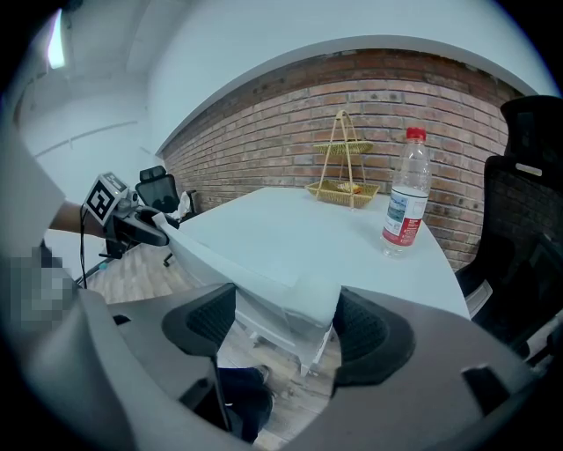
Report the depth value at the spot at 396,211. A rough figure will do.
Depth: 18 cm.
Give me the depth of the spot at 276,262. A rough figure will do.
Its depth is about 25 cm.
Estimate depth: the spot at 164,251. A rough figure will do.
It's 154 cm away.
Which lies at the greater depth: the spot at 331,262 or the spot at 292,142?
The more distant is the spot at 292,142.
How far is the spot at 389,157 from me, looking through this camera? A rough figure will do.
Its depth is about 46 cm.
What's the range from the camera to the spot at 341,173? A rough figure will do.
Around 60 cm.
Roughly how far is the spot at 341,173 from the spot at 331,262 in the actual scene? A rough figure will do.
Estimated: 52 cm.
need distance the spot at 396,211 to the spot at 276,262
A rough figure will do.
~23 cm
